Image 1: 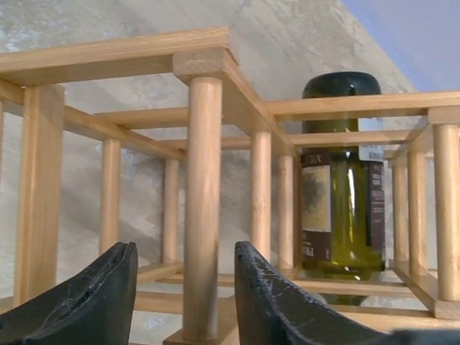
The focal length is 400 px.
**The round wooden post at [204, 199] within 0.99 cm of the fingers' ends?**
No

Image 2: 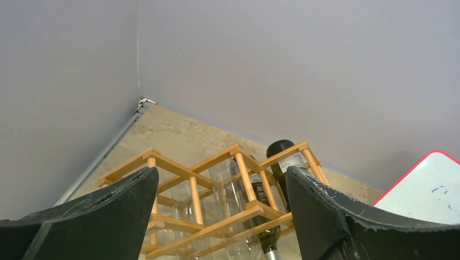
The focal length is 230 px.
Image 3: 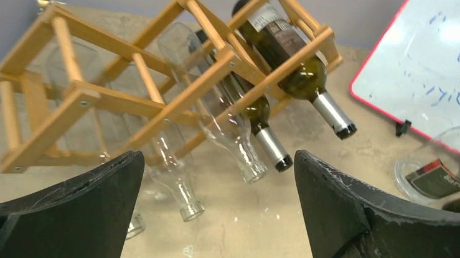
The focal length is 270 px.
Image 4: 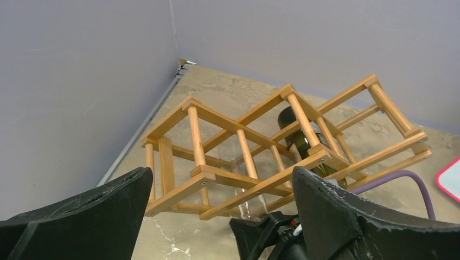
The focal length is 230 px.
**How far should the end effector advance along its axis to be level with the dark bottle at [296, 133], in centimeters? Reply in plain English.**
Around 24 cm forward.

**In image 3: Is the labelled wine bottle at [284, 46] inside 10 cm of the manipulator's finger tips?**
No

